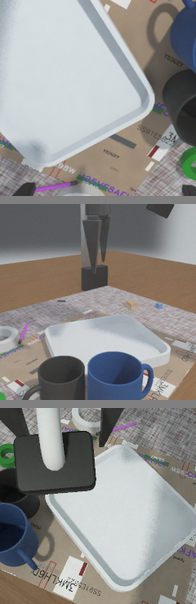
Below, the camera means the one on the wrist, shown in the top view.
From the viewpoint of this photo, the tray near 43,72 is 14 inches away.
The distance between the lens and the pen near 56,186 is 17 inches.
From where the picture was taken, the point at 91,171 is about 17 inches away.
